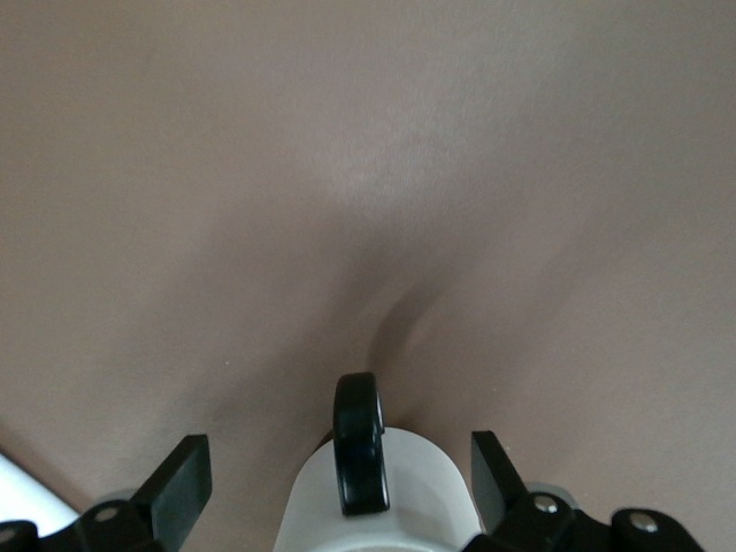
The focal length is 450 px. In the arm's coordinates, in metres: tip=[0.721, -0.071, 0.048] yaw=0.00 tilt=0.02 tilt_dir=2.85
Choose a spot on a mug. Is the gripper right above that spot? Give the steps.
Mug: at (403, 507)
Where the gripper would land: (341, 439)
Gap right in the image ≈ 0.022 m
Gap up in the image ≈ -0.020 m
Image right, in the arm's axes = (cos(yaw), sin(yaw)) = (cos(0.00), sin(0.00)) = (1.000, 0.000)
Image up, in the arm's axes = (-sin(yaw), cos(yaw)) = (0.000, 1.000)
Move = gap right × image right + gap up × image up = 0.022 × (1.000, 0.000) + (-0.020) × (0.000, 1.000) = (0.022, -0.020) m
New position = tip + move = (0.721, -0.071) + (0.022, -0.020) = (0.743, -0.091) m
Length of the move = √(0.022² + (-0.020)²) = 0.030 m
Lined up (within 0.02 m)? 0.030 ≥ 0.02, so no
